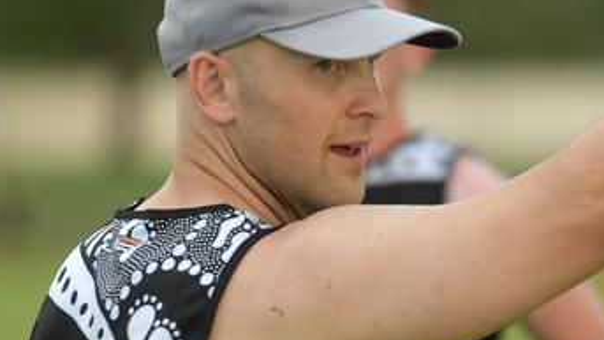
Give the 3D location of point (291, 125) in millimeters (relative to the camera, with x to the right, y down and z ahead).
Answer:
(-17, -73, 6240)

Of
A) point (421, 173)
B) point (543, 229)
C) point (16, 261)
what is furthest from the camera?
point (16, 261)

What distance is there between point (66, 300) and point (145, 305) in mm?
387

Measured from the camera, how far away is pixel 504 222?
5.61 m

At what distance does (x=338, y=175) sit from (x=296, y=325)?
0.53m

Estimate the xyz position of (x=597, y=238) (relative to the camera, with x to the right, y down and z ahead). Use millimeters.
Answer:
(439, 102, 5597)

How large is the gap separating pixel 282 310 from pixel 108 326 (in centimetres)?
47

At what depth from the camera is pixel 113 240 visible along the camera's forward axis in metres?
6.42

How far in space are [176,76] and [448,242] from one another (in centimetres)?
97

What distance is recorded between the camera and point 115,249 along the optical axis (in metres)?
6.37

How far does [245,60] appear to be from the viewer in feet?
20.5

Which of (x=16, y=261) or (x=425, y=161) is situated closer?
(x=425, y=161)

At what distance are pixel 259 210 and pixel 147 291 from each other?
39 centimetres

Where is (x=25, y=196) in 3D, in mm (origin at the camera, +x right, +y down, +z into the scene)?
(-5824, 557, 79498)

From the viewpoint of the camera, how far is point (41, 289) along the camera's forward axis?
55684 millimetres

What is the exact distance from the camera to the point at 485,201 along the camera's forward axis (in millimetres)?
5689

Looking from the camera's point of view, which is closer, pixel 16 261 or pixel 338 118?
pixel 338 118

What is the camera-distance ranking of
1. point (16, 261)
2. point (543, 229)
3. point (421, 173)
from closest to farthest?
point (543, 229)
point (421, 173)
point (16, 261)

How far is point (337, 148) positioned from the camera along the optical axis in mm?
6328

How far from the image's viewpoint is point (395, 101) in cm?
1116

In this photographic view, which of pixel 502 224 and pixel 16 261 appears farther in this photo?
pixel 16 261

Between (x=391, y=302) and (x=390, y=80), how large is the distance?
5.38 m

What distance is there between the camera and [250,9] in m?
6.16
